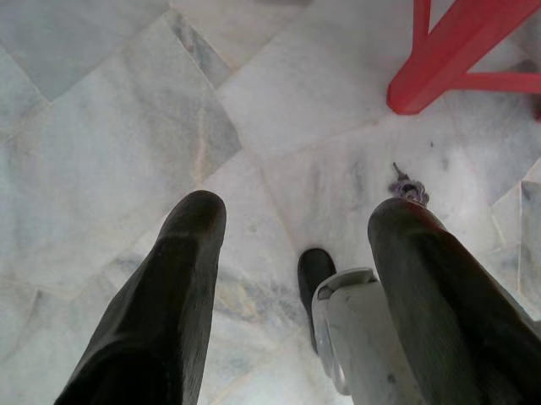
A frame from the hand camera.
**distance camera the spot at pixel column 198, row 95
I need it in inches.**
26.9 in

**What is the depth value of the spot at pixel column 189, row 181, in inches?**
26.3 in

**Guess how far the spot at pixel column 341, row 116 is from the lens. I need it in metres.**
0.668 m

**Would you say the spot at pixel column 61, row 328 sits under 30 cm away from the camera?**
no

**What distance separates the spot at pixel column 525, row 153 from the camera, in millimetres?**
657 mm

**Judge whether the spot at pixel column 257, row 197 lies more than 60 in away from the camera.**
no

